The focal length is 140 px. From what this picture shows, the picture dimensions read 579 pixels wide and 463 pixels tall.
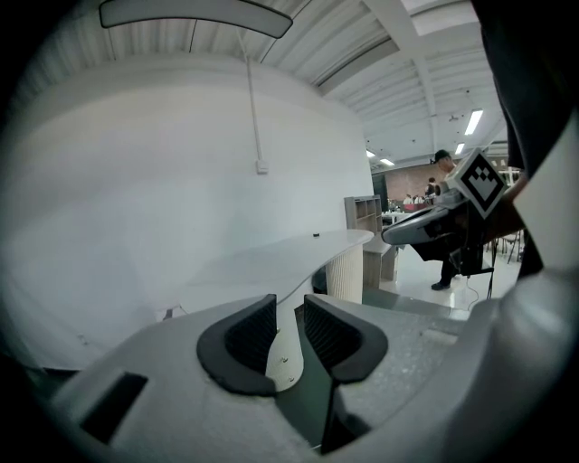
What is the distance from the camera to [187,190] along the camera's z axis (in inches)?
26.98

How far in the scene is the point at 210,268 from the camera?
668 mm

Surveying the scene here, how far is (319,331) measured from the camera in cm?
8.7

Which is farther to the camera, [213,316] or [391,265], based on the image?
[391,265]

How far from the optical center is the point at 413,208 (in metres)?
3.076

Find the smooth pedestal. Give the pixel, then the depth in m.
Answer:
[285, 353], 0.472 m

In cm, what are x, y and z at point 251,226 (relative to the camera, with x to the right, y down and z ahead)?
(-26.5, -1.0, 93.1)

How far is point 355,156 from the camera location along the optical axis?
1771 mm

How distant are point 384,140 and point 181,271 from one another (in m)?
5.265

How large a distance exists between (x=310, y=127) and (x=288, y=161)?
1.859 ft

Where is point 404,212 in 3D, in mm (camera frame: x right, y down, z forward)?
(3354, -465, 3294)

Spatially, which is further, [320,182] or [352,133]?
[352,133]

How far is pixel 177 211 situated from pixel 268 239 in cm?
62.5

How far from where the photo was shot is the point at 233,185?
847 mm

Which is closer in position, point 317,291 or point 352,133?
point 317,291

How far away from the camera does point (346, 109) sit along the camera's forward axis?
1.714 m

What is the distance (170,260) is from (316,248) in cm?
85.2

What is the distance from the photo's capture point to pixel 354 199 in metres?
1.495
